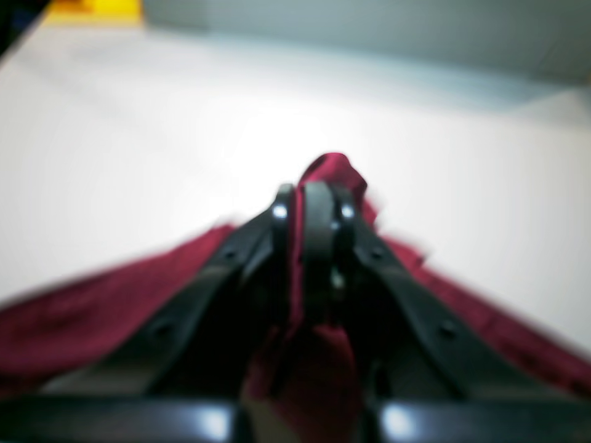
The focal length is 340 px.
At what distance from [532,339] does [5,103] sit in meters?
0.635

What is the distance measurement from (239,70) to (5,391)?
17.75 inches

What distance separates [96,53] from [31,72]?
0.088 m

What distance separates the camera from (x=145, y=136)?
0.408 m

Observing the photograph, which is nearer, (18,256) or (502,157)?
(18,256)

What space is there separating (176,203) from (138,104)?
18.1cm

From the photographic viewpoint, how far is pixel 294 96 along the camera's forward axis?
47.4cm

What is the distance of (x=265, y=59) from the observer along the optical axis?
0.523 meters

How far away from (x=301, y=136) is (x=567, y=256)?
33.0 centimetres

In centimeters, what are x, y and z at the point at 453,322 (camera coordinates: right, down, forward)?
(3.1, 2.0, 6.3)

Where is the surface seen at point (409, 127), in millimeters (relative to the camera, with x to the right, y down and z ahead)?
(155, -129, 454)

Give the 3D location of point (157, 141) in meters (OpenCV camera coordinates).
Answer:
(-0.165, -0.096, 0.405)

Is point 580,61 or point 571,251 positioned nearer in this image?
point 571,251

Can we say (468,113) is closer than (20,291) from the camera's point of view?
No

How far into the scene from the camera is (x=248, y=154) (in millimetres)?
402

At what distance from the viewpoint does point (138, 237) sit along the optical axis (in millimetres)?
327

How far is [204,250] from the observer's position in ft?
1.044

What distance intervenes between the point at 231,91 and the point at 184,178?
0.168m

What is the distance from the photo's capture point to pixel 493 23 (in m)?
0.507

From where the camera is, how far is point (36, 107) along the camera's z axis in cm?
42.5

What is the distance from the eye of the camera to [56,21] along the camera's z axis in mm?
546
